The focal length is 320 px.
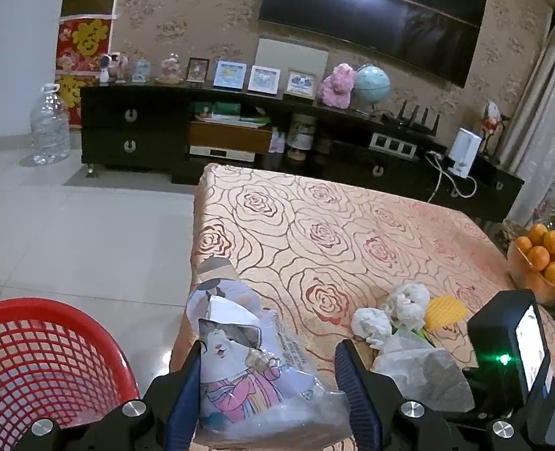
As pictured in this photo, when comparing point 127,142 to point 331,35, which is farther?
point 331,35

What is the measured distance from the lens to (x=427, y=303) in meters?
0.33

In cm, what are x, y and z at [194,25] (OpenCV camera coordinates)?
(-41.5, -106.8, 140.2)

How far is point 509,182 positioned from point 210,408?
2012mm

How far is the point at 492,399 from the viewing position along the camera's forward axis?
0.451ft

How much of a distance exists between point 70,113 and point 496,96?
2.71 m

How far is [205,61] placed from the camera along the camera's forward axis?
122.2 cm

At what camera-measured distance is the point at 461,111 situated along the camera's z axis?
1.78 m

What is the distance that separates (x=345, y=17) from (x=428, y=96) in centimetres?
72.8

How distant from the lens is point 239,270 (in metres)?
0.37

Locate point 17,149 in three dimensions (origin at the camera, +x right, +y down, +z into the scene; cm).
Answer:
(-164.2, -56.5, 151.4)

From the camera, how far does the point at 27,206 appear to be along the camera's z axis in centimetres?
105.1

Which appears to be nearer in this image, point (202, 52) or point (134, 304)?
point (134, 304)

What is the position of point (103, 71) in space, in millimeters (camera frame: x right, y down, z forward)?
(-758, -717, 1159)

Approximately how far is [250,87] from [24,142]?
1488 mm

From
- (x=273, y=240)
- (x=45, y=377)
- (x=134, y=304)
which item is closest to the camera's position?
(x=45, y=377)

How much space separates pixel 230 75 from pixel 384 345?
4.165 ft

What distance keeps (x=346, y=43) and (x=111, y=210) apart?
4.726ft

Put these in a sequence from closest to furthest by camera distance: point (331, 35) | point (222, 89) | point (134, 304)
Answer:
point (134, 304) → point (222, 89) → point (331, 35)

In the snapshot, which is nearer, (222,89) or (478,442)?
(478,442)

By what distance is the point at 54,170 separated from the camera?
1.34 meters

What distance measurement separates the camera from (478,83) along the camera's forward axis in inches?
65.84

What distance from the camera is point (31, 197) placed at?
1108mm
